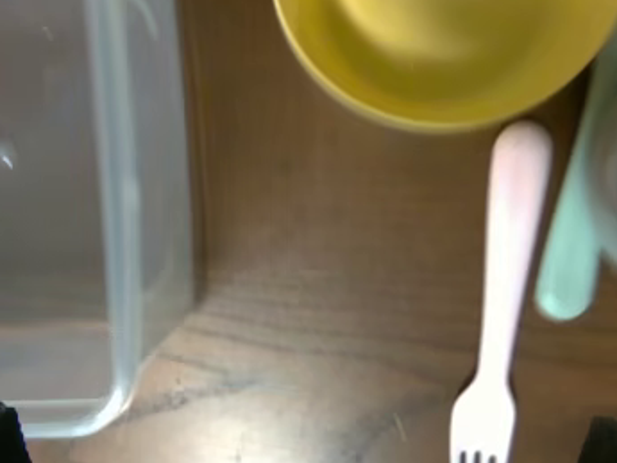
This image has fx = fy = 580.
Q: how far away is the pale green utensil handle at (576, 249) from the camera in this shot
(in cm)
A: 22.8
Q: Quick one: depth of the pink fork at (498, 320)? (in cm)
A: 23.5
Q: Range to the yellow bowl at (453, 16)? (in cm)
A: 23.4
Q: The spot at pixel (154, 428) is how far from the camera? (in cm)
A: 26.4
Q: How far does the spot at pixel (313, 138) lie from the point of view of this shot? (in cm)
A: 24.6
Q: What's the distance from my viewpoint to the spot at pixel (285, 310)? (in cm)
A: 25.2
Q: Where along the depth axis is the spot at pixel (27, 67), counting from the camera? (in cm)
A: 25.5
